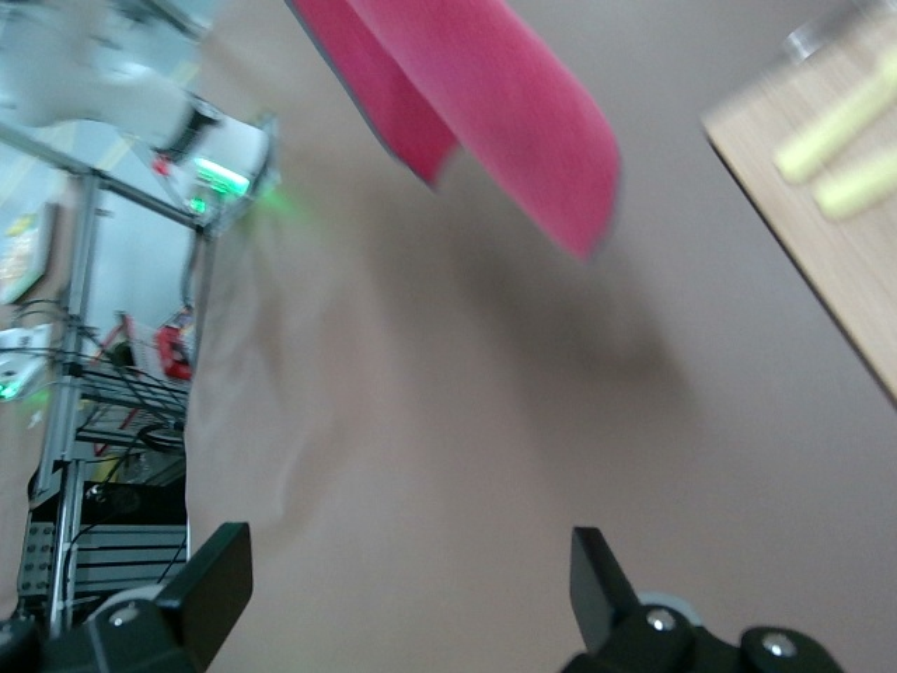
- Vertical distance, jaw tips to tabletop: 34.6 centimetres
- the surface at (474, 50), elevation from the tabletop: 29.5 centimetres
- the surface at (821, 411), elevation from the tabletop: 0.0 centimetres
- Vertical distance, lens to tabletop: 48.3 centimetres
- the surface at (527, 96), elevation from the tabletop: 27.1 centimetres
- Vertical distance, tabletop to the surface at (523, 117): 26.7 centimetres
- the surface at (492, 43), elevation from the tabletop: 29.2 centimetres
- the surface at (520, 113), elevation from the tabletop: 26.9 centimetres
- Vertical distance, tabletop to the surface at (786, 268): 0.0 centimetres
